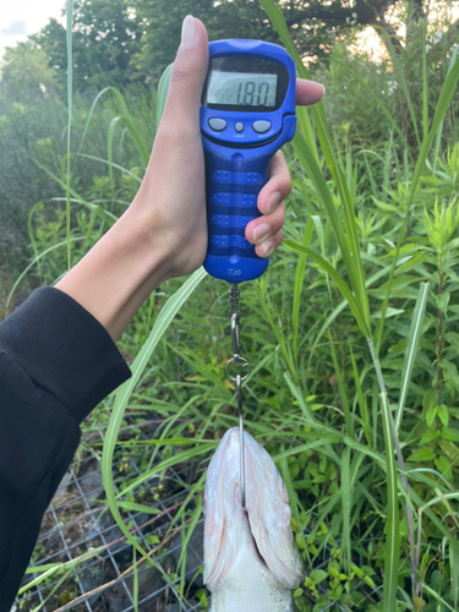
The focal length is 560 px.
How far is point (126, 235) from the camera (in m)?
0.585
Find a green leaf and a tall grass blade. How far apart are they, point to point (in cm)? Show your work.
Green leaf: pixel (411, 348), depth ~ 57.3 cm
Tall grass blade: pixel (129, 391), depth ~ 54.3 cm
Offset across the image ~ 28.8 cm
Depth offset = 57.3 - 54.3 = 3.0 cm
Straight-line distance = sqrt(offset across the image**2 + depth offset**2) = sqrt(28.8**2 + 3.0**2) = 29.0 cm
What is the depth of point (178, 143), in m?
0.566
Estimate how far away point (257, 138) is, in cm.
54.0
